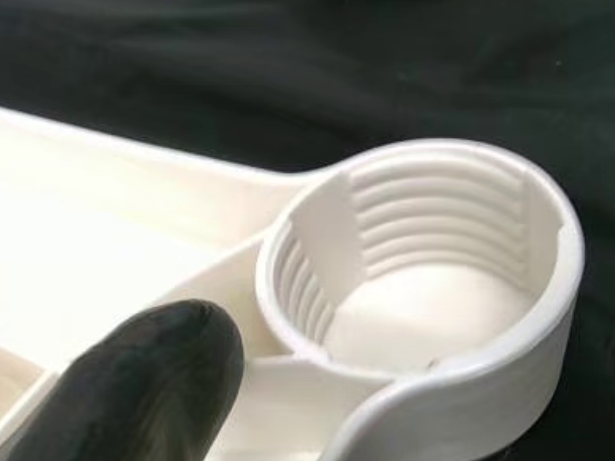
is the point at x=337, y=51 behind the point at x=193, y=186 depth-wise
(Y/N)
Y
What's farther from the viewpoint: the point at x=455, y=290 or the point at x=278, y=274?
the point at x=455, y=290
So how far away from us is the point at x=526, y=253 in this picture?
135mm
